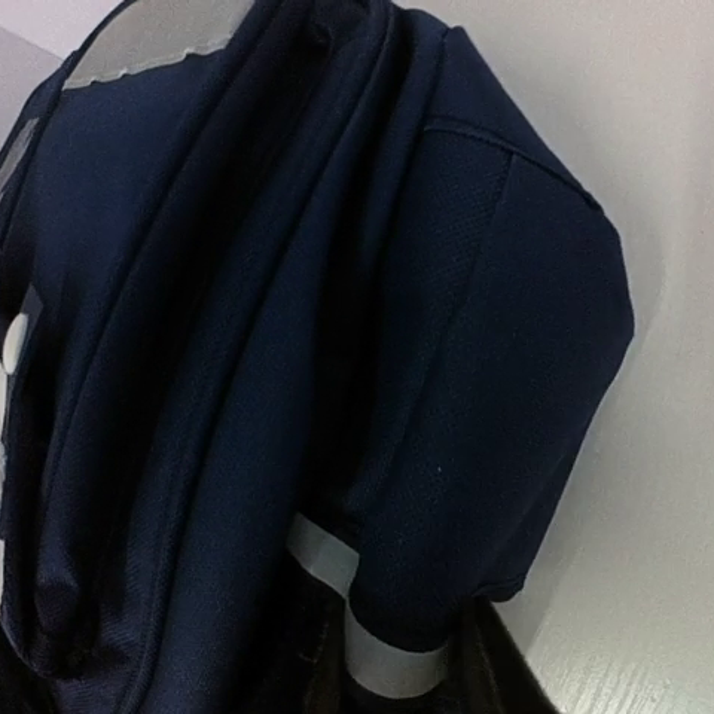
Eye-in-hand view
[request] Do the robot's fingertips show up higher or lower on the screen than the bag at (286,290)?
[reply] Lower.
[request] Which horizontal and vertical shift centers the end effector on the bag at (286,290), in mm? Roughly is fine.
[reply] Left: 23 mm, up: 61 mm.
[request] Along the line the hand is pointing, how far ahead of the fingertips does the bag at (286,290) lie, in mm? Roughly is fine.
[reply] 17 mm.
